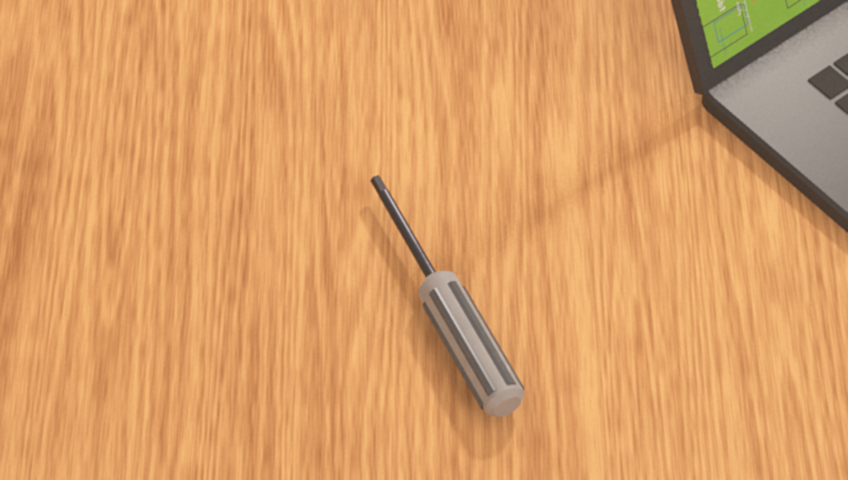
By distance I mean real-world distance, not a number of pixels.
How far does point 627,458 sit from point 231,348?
189 millimetres

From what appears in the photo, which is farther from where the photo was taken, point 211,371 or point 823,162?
point 823,162

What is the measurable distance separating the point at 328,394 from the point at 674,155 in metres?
0.226

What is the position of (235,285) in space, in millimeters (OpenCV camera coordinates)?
(-89, 21, 1107)

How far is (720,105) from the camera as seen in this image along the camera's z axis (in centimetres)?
118.0

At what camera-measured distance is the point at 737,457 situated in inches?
41.95

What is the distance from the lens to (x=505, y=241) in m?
1.133

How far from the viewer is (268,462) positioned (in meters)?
1.048

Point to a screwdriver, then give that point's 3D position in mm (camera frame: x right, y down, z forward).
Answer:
(460,325), at (17, 39, 1076)

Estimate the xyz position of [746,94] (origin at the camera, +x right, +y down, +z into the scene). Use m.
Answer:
(0.163, -0.073, 1.185)

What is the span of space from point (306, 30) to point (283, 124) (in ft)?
0.212

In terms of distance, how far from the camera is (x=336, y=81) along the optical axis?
1.189m

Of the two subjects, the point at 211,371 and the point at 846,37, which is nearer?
the point at 211,371

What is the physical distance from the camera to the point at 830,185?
115.2 cm

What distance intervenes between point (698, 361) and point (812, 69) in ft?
0.620

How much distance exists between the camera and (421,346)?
109.2cm

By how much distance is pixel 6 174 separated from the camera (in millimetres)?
1139
